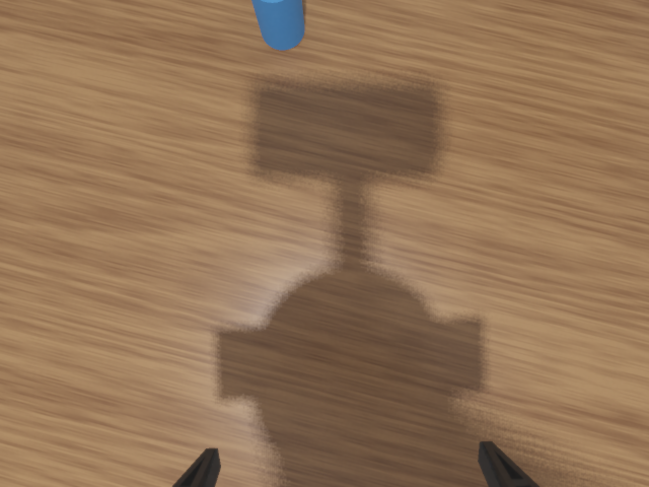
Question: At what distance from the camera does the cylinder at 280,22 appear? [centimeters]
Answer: 17.7

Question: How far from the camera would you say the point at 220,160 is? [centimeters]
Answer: 19.7

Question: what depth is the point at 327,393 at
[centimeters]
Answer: 18.8

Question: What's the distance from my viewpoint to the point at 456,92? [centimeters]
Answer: 19.7

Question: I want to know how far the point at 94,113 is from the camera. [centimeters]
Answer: 20.0

